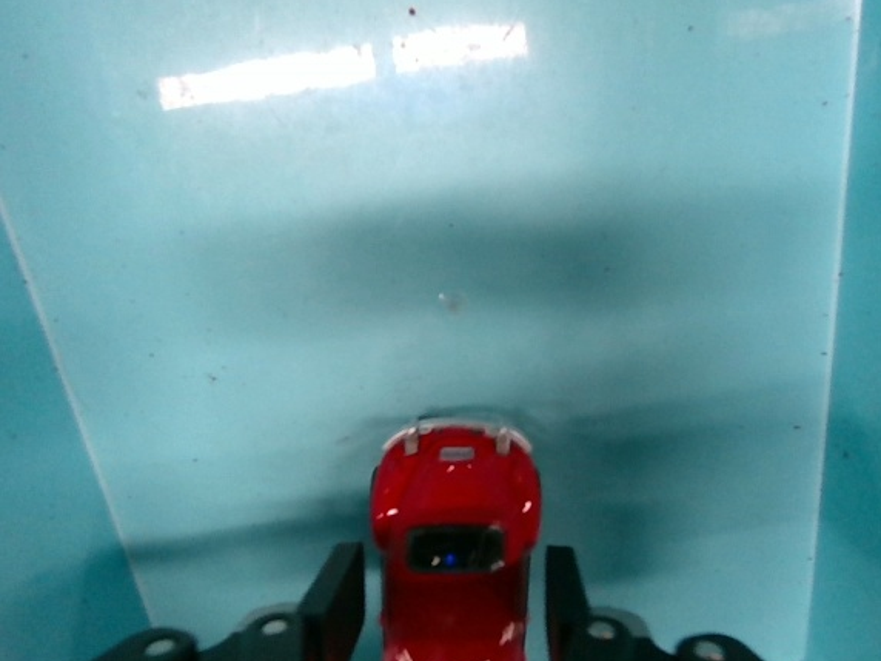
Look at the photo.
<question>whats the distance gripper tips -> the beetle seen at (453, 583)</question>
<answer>0.9 in</answer>
